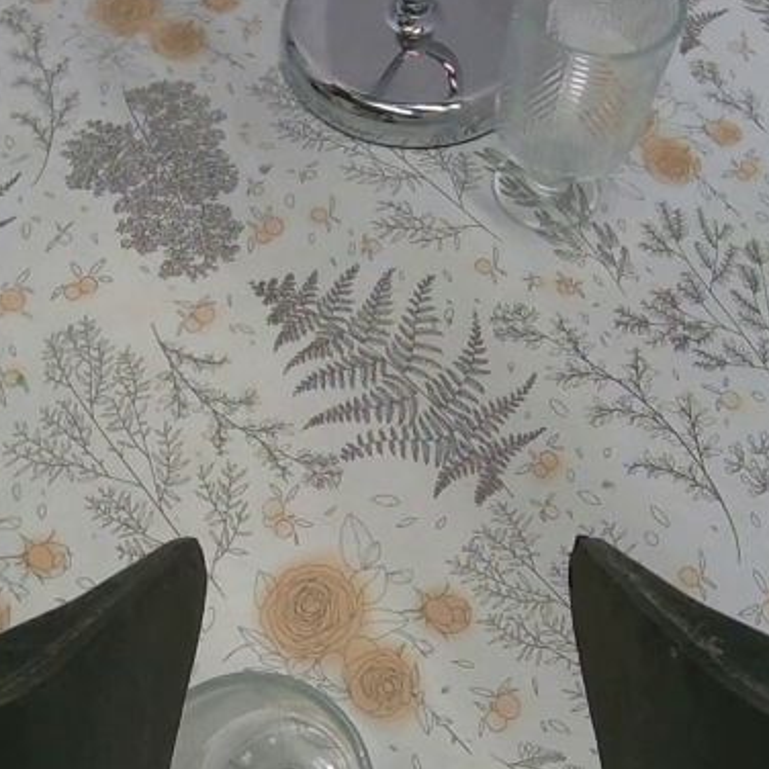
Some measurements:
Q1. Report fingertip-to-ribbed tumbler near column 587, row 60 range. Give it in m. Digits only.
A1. 0.242

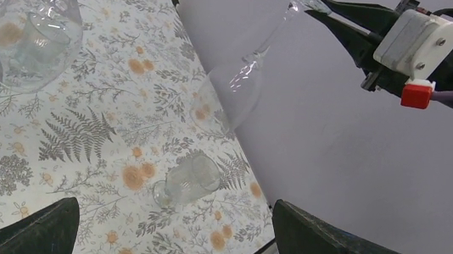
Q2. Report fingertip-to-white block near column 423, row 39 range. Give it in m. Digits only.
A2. 0.237

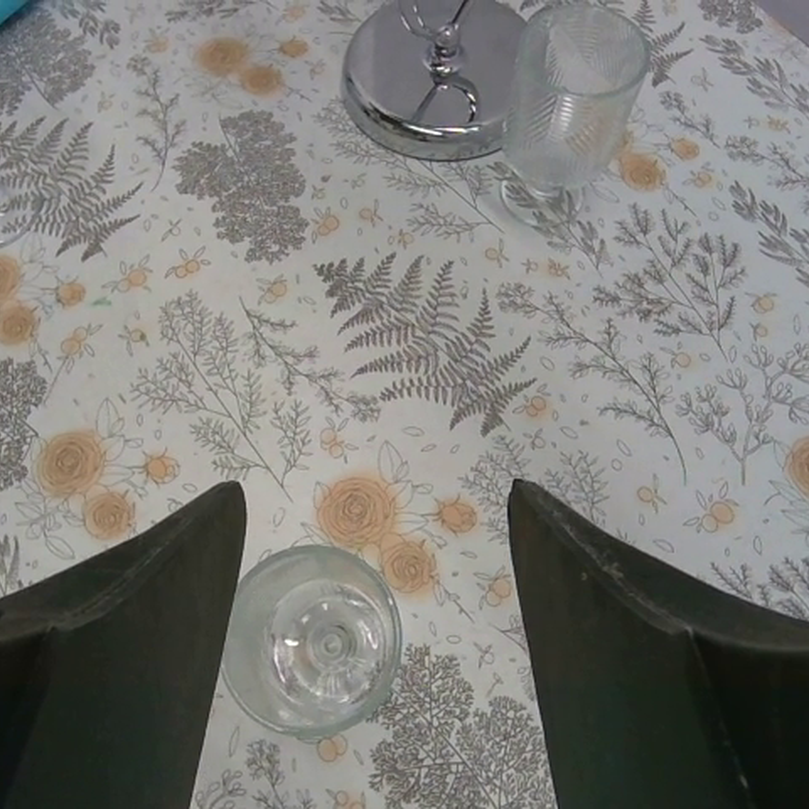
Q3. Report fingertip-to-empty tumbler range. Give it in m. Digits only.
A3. 0.158

